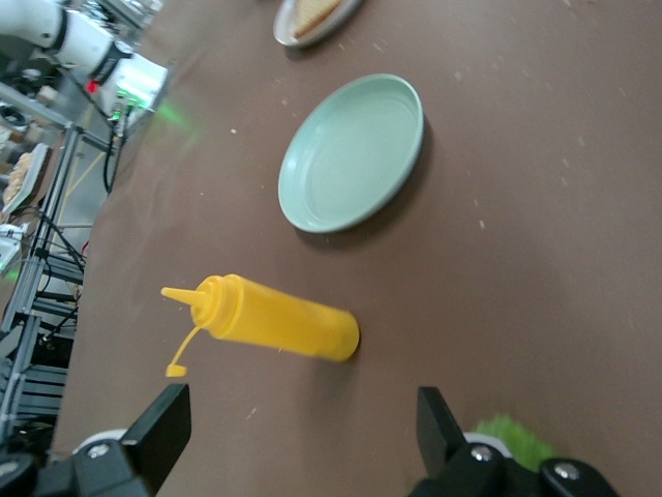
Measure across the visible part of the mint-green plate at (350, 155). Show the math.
Physical span ≈ 19.5 cm
Opposite edges: (287, 218), (415, 91)
Span in the image = sqrt((415 - 287)^2 + (218 - 91)^2) = 180 px
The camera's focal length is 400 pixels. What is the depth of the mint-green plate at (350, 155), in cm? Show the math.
Distance from the camera = focal length * physical span / span in the image = 400 * 19.5 / 180 = 43.3 cm
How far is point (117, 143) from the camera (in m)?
1.097
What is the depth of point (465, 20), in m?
0.440
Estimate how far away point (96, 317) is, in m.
0.774
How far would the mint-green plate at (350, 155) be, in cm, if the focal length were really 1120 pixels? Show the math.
Distance from the camera = focal length * physical span / span in the image = 1120 * 19.5 / 180 = 121.3 cm
